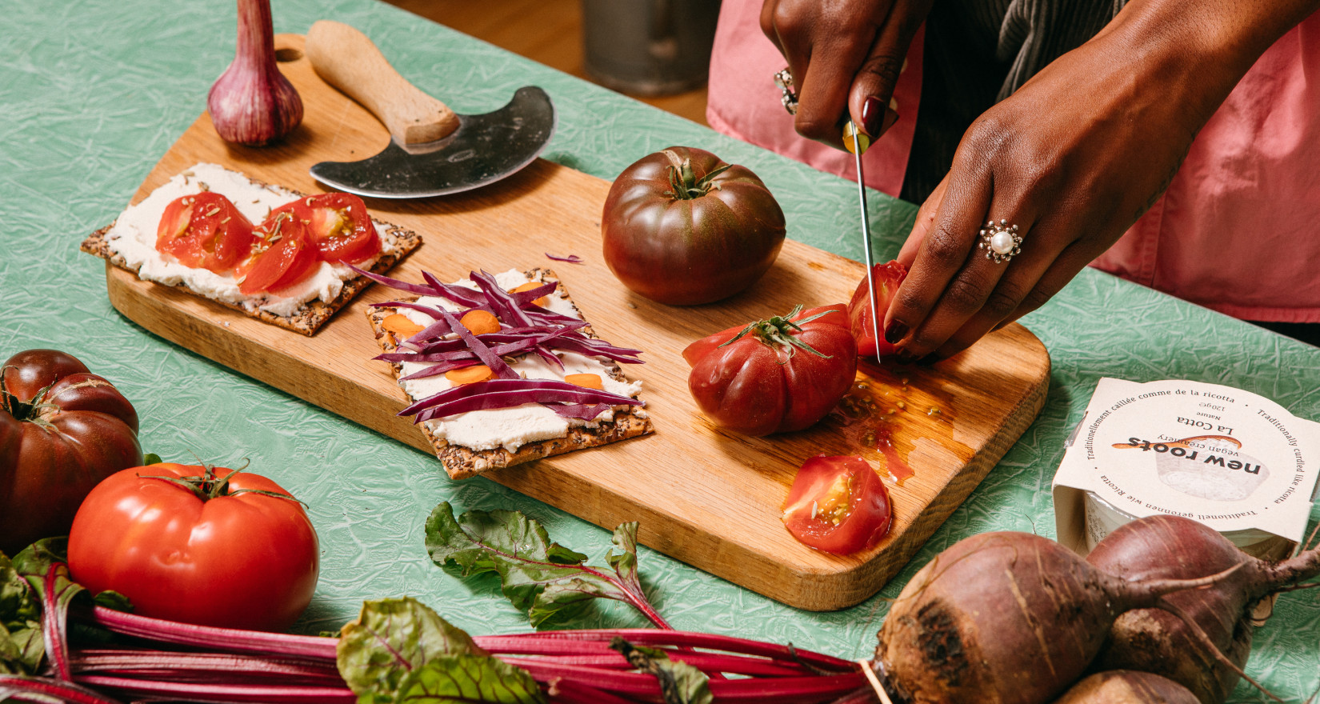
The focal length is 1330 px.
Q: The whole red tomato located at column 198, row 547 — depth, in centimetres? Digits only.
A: 39.8
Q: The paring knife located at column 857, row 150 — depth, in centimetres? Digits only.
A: 54.0
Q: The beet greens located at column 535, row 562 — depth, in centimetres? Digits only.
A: 44.5
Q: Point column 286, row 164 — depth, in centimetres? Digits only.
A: 63.7
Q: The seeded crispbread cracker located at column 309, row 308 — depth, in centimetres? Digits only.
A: 54.4
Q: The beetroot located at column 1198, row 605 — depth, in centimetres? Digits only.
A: 38.3
